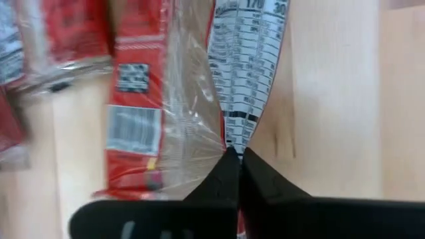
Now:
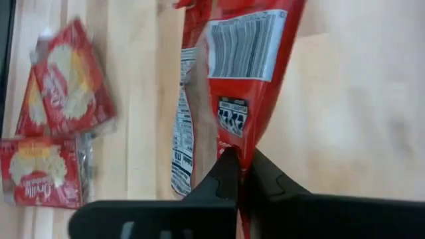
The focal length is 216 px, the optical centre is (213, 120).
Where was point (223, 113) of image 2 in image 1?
moved
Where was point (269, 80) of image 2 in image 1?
moved
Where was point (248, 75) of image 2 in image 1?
moved
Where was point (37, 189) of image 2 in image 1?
out of view
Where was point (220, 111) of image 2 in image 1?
moved
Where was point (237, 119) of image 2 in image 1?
moved
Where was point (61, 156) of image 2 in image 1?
out of view
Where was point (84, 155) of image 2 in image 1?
out of view
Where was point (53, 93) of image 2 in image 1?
out of view
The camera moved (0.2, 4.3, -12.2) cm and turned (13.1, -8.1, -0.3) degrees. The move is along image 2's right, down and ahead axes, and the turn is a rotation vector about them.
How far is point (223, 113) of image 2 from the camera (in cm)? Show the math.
Match in image 1: it moved, so can't triangulate
Depth by eye ≈ 10.4 cm
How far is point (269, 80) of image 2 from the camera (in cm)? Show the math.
Match in image 1: it moved, so can't triangulate
Depth by eye ≈ 8.5 cm
